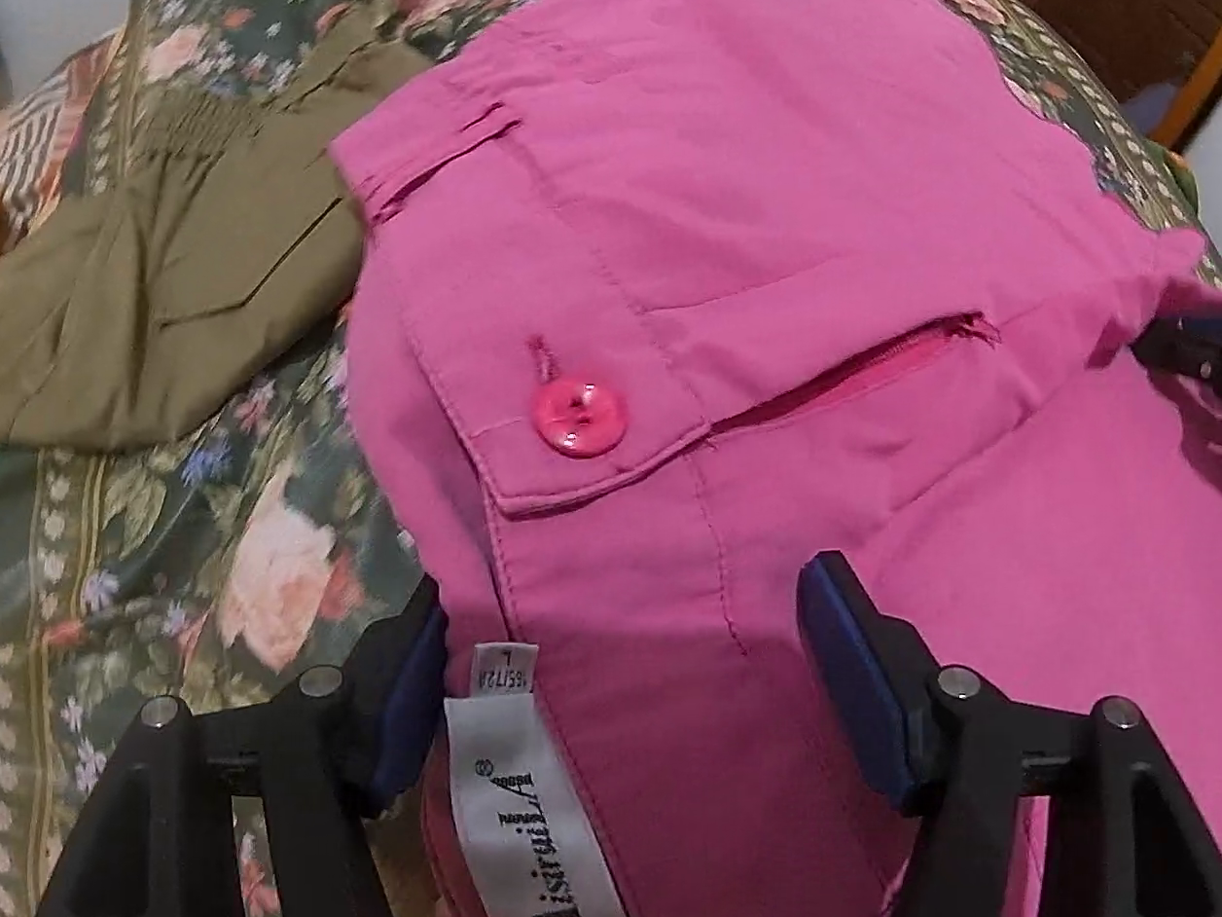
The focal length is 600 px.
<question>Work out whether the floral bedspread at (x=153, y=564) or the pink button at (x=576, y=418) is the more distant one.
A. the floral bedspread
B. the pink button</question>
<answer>A. the floral bedspread</answer>
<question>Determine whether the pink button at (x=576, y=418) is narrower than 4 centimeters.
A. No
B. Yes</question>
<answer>B. Yes</answer>
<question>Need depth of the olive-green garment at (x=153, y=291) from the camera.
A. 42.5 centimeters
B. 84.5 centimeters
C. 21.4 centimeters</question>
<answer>C. 21.4 centimeters</answer>
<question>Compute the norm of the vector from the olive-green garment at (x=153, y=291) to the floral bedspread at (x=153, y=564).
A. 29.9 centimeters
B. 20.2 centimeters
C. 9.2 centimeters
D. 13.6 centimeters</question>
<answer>D. 13.6 centimeters</answer>
